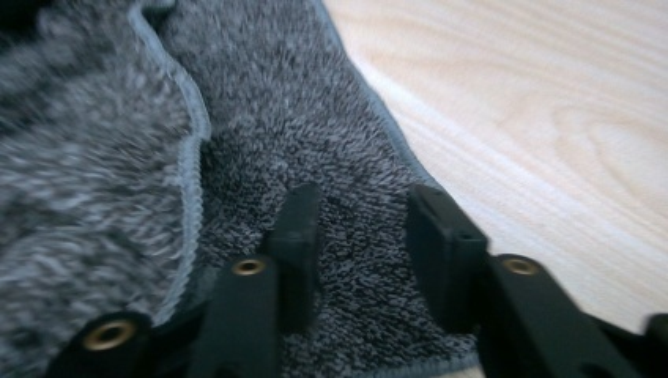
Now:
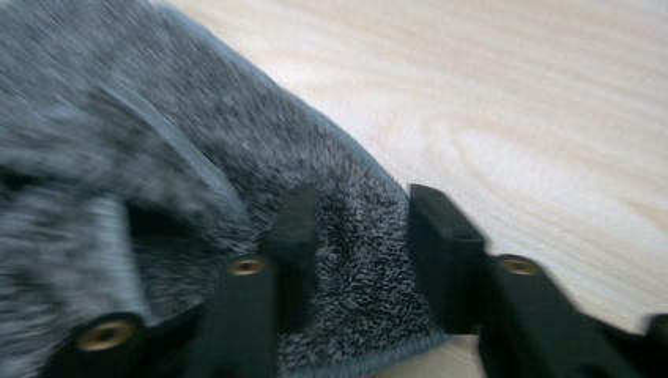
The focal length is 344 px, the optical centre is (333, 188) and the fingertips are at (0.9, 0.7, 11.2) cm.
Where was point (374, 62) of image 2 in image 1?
[499, 42]
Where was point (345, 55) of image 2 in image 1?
[467, 31]
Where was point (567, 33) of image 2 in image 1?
out of view
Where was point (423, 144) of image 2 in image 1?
[555, 134]
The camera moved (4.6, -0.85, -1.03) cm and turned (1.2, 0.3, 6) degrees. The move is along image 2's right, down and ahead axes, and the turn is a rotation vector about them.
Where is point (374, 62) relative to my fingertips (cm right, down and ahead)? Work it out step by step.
Match in image 1: (499, 42)
Lens distortion: small
Without the rotation = (499, 42) rotated by (-1.2, -0.3, -6) degrees = (480, 35)
Disparity in x = 480 - 374 = 106 px
Pixels from centre = 480 - 333 = 147 px
Depth = (focal length * move right - pixels from centre * move ahead) / disparity = (344 * 4.6 - 147 * (-1.03)) / 106 = (1582.4 - (-151.41)) / 106 = 1733.81 / 106 = 16.4 cm
Right of the camera = (x - centre x) * depth / focal length = (374 - 333) * 16.4 / 344 = 2.0 cm
Down from the camera = (y - centre y) * depth / focal length = (62 - 188) * 16.4 / 344 = -6.0 cm
From the fingertips = (right, down, depth) - fingertips = (2.0, -6.0, 16.4) - (0.9, 0.7, 11.2) = (1.1, -6.7, 5.2) cm
Between the fingers? no
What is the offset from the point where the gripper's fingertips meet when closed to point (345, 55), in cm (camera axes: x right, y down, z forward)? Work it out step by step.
Match in image 1: (467, 31)
Lens distortion: small
Without the rotation = (467, 31) rotated by (-1.2, -0.3, -6) degrees = (447, 27)
Disparity in x = 447 - 345 = 102 px
Pixels from centre = 447 - 333 = 114 px
Depth = (focal length * move right - pixels from centre * move ahead) / disparity = (344 * 4.6 - 114 * (-1.03)) / 102 = (1582.4 - (-117.42)) / 102 = 1699.82 / 102 = 16.7 cm
Right of the camera = (x - centre x) * depth / focal length = (345 - 333) * 16.7 / 344 = 0.6 cm
Down from the camera = (y - centre y) * depth / focal length = (55 - 188) * 16.7 / 344 = -6.5 cm
From the fingertips = (right, down, depth) - fingertips = (0.6, -6.5, 16.7) - (0.9, 0.7, 11.2) = (-0.3, -7.2, 5.5) cm
Between the fingers? no
